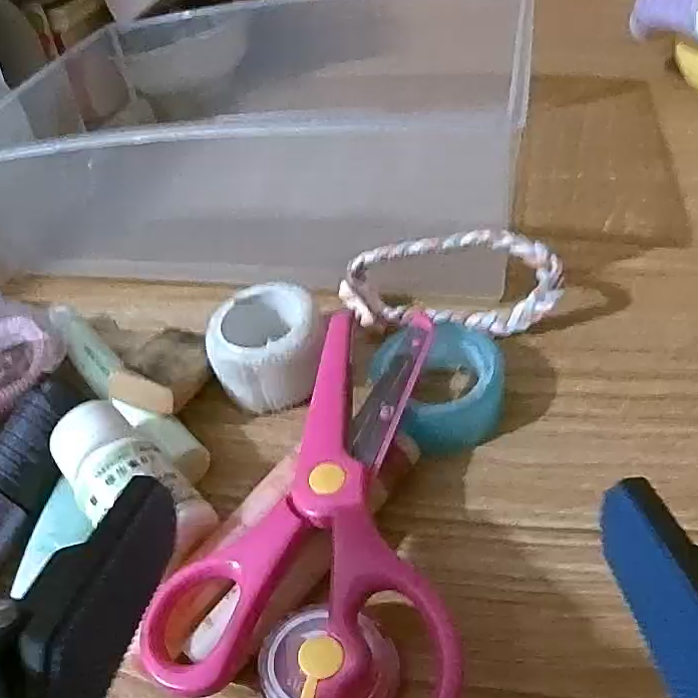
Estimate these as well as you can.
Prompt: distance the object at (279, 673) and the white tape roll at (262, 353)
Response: 9.3 cm.

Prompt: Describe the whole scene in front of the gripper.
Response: A pair of pink scissors with yellow details lies open among small items on a wooden surface, including a white roll, a teal roll, a small white bottle and a braided loop. A clear plastic container sits behind them. The dark jaws of the gripper show at the lower left and right.

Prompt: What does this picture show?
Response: It shows pink scissors and assorted small craft or household items on a wooden surface, in front of a clear plastic container.

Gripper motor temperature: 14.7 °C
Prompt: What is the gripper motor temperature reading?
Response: The gripper motor temperature is 14.7 °C.

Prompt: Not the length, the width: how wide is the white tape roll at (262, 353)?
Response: 3.6 cm.

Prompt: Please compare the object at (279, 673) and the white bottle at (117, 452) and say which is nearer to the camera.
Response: The object at (279, 673).

